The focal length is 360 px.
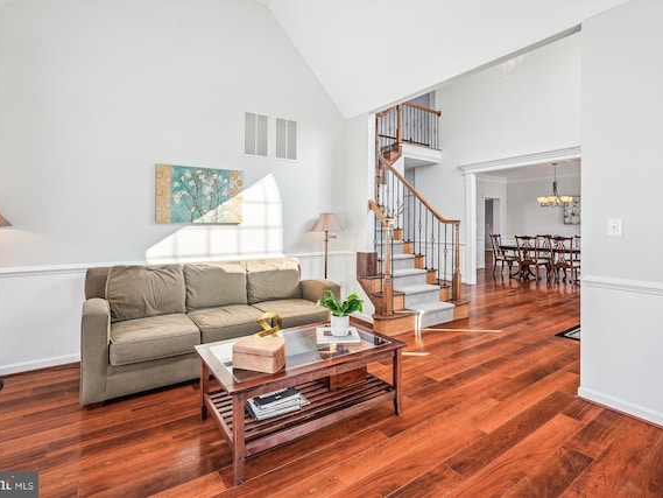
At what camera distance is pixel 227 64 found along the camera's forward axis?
3.95 m

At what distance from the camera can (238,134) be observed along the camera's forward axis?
4.03 metres

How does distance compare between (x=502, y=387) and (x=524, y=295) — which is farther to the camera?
(x=524, y=295)

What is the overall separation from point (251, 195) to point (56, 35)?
215cm

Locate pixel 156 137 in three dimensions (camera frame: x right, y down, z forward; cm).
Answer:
(-172, -110, 356)

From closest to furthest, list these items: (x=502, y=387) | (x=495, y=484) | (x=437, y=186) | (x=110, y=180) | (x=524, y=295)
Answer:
(x=495, y=484) → (x=502, y=387) → (x=110, y=180) → (x=524, y=295) → (x=437, y=186)

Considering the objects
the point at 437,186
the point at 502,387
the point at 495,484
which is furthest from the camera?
the point at 437,186

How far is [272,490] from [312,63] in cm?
444

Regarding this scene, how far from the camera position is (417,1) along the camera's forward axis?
3.17 metres

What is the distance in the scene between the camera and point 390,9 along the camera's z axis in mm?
3378

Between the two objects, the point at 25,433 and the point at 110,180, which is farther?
the point at 110,180

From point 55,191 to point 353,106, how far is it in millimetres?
3318

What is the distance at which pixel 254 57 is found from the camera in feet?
13.6

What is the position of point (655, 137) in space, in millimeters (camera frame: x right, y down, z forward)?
(1951, -674, 2189)

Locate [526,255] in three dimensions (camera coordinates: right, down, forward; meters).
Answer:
(4.11, 0.15, 7.68)

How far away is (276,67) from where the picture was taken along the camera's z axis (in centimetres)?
430

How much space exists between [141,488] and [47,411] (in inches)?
48.5

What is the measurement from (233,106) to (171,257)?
1767mm

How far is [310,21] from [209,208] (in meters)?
2.37

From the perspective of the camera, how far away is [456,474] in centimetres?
180

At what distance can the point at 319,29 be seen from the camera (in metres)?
4.08

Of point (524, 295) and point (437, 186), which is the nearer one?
point (524, 295)

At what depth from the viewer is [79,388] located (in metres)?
2.67
